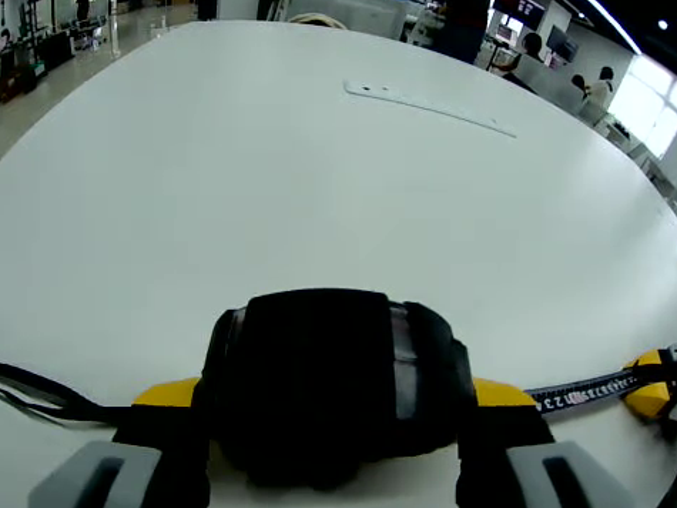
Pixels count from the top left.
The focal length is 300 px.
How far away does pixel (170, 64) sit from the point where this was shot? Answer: 36.1 centimetres
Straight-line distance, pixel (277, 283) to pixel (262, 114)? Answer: 20.3 centimetres
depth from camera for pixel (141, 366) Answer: 11.8 centimetres
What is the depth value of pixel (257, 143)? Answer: 24.6 centimetres
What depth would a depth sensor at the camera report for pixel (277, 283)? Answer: 16.5 centimetres
